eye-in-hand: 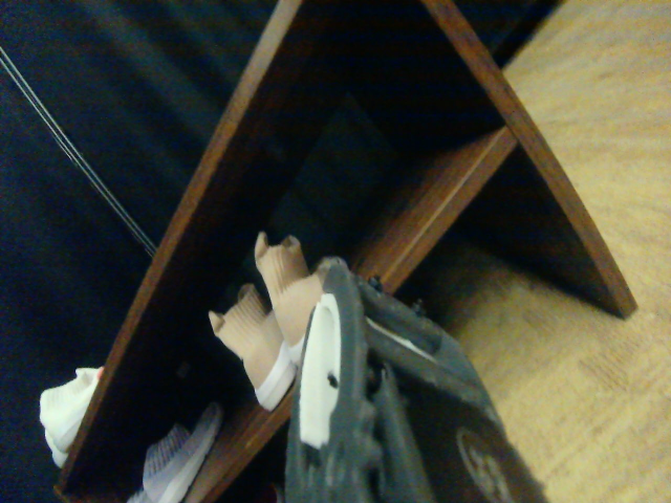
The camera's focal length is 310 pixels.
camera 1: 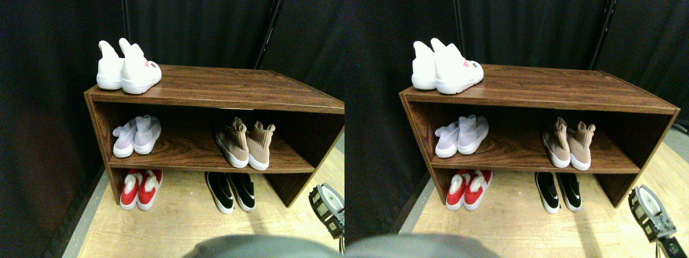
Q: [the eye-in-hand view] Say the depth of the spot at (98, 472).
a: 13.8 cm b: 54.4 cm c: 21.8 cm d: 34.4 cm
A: d
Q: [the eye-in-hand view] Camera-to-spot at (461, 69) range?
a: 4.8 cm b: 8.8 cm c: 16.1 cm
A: c
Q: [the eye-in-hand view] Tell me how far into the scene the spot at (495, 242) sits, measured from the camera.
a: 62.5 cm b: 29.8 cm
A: b
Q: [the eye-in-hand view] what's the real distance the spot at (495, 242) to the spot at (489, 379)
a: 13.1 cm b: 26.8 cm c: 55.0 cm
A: a
